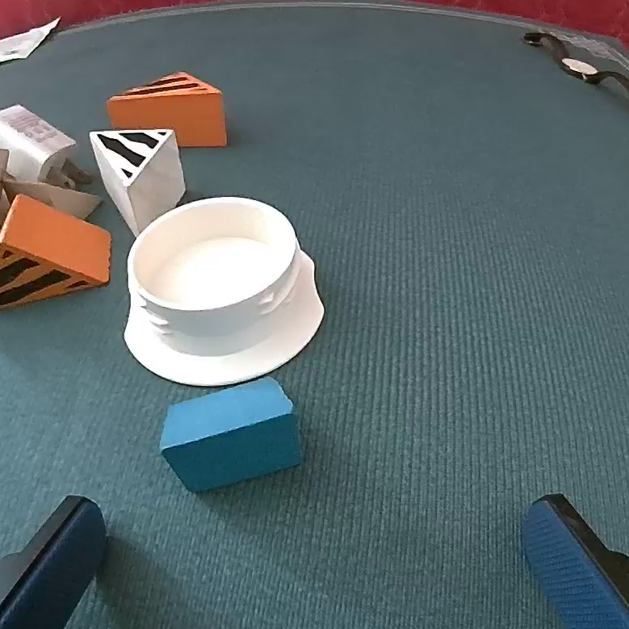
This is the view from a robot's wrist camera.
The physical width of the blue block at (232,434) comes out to 3.1 centimeters.
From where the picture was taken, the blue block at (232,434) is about 10.7 centimeters away.
